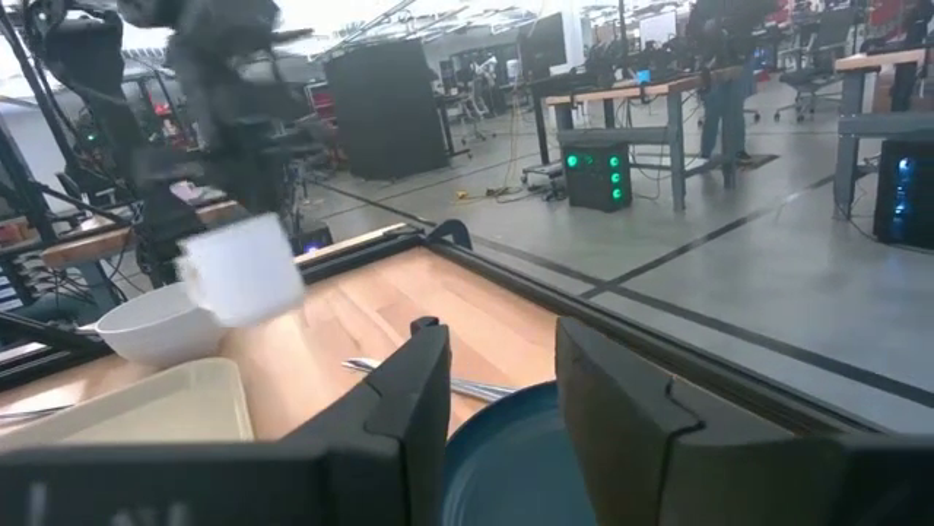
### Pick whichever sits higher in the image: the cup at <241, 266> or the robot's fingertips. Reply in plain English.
The cup at <241, 266> is higher in the image.

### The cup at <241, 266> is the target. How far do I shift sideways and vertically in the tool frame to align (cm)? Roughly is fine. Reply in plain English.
It's 21 centimetres left and 9 centimetres down.

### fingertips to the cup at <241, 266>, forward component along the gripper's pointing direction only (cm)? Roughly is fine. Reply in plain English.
Close to 29 centimetres.

